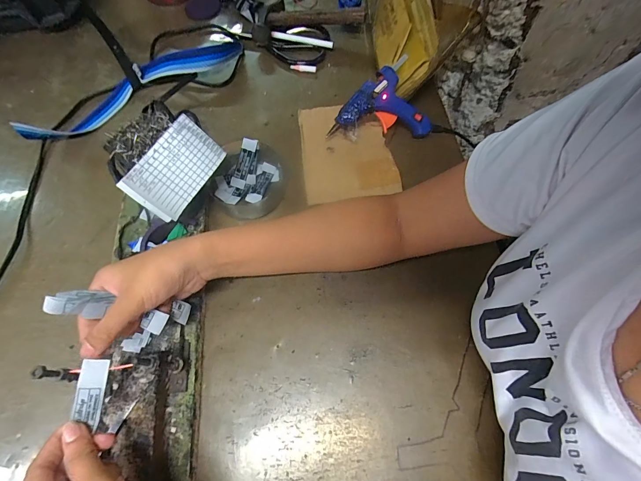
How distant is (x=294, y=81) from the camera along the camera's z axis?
1.716 ft

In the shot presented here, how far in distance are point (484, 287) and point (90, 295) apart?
34.0 centimetres

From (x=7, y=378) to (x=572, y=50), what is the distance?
0.757 m

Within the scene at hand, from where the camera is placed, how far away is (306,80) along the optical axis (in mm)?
522

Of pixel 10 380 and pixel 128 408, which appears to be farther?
pixel 10 380

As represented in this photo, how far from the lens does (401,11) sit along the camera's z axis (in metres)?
0.457

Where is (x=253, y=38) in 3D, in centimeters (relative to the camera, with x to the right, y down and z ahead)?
(-11.6, -34.9, 55.5)

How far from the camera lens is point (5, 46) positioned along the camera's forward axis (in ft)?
1.902

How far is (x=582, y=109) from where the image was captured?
19.4cm

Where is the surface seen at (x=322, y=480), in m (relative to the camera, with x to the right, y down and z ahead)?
(0.002, 0.227, 0.304)

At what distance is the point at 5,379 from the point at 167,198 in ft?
0.875

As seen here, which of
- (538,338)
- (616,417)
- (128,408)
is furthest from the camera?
(128,408)

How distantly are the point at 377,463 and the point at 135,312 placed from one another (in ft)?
0.856

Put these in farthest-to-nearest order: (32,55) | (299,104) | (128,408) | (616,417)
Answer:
(32,55), (299,104), (128,408), (616,417)

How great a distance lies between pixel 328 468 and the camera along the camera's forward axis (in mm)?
308

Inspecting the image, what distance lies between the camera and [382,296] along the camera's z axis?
0.376 metres

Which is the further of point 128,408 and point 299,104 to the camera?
point 299,104

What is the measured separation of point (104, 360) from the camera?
10.45 inches

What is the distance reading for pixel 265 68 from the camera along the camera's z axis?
0.546 m

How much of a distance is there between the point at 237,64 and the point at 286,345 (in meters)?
0.458

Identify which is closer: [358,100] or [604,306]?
[604,306]

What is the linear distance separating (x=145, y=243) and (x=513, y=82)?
0.523m

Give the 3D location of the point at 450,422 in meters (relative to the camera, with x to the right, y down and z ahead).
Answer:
(0.130, 0.182, 0.322)
